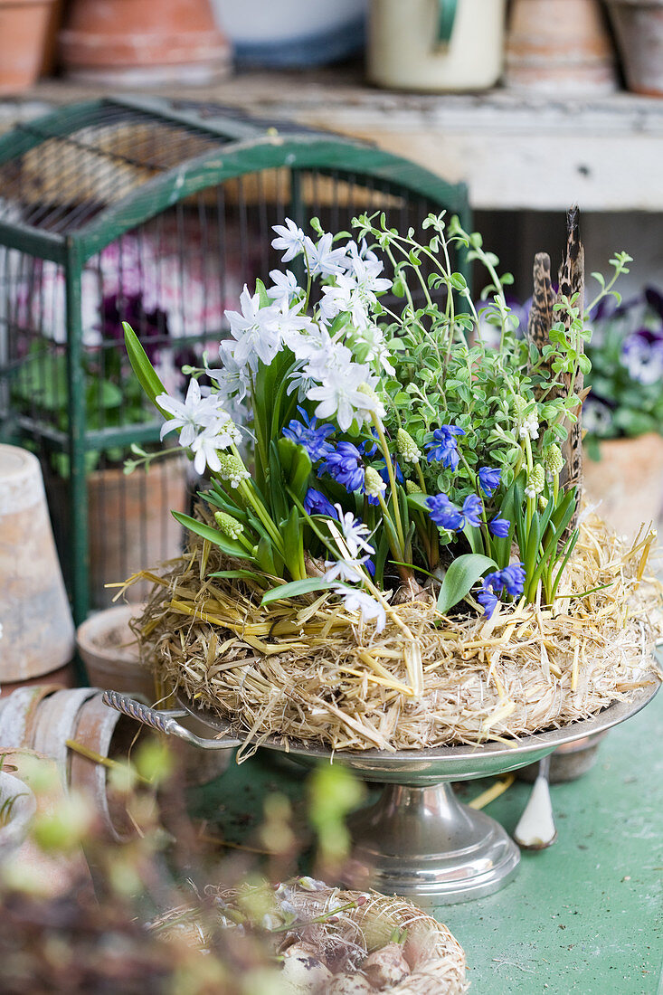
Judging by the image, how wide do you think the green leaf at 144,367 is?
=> 1.1 centimetres
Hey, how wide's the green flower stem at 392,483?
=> 0.3 centimetres
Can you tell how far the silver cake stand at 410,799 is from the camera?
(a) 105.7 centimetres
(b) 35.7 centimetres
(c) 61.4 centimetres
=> (a) 105.7 centimetres
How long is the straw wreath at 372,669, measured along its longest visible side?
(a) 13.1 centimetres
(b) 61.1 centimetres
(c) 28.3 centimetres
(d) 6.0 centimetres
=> (c) 28.3 centimetres
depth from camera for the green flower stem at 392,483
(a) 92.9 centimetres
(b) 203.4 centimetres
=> (a) 92.9 centimetres
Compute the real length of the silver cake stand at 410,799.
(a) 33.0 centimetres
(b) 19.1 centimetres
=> (a) 33.0 centimetres
